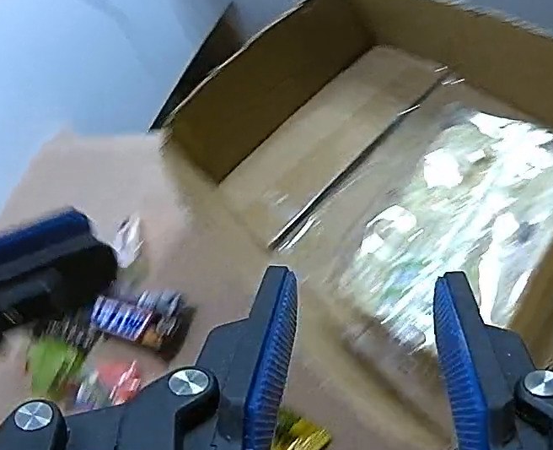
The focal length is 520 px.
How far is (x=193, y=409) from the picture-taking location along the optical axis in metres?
0.080

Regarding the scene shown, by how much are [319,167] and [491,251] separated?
0.143 m

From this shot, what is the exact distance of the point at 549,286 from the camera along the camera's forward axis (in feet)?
0.610

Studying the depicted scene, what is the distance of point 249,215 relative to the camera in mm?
322

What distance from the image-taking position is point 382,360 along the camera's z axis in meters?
0.221

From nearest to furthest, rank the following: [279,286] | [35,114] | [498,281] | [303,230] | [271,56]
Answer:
[279,286], [498,281], [303,230], [271,56], [35,114]

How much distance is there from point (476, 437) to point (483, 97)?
24.8cm

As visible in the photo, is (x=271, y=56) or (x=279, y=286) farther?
(x=271, y=56)

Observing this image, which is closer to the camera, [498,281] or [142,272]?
[498,281]

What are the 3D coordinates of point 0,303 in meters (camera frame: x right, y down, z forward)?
(-0.078, 0.024, 0.130)

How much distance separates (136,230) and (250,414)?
11.99 inches

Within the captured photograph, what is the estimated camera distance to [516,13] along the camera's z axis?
23.89 inches

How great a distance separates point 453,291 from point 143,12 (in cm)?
70.0

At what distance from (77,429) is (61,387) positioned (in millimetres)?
272

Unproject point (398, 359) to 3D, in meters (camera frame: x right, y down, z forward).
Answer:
(0.049, 0.056, 0.207)

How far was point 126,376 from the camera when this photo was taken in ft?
1.004

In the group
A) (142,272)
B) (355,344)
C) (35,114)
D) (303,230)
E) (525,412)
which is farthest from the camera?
(35,114)

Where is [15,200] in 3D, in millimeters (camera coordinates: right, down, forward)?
(-297, -18, 536)

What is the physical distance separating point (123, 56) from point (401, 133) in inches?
19.81

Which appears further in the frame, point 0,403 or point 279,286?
point 0,403

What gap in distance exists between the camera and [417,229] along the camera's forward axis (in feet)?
0.688

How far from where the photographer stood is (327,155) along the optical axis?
0.313 metres

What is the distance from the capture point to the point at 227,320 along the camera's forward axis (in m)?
0.298
